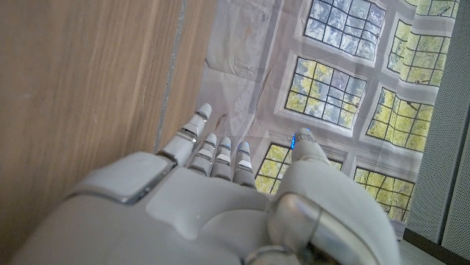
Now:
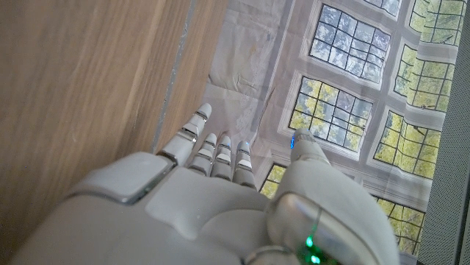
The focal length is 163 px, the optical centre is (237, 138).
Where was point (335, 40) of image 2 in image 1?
[330, 18]
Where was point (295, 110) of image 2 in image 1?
[291, 90]
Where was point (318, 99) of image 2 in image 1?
[313, 78]
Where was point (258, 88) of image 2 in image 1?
[255, 71]
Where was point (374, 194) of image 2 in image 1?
[366, 168]
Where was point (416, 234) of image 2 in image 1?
[405, 203]
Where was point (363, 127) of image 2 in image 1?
[356, 105]
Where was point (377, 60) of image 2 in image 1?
[371, 37]
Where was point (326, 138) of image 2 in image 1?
[321, 117]
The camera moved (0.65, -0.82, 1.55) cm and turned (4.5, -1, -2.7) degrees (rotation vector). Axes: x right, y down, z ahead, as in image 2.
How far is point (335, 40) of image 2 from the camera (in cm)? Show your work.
Same point in image 1: (330, 18)
Lens distortion: small, but non-square pixels can throw off triangulation
Depth ≈ 54.3 cm
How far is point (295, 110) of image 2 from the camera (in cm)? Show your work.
Same point in image 1: (291, 90)
Lens distortion: small
Corrected for the turn = (291, 90) rotated by (-4.5, 1, 2.7) degrees = (295, 106)
Shift in y = 106 - 110 = -4 px, too small to triangulate
Depth ≈ 53.2 cm
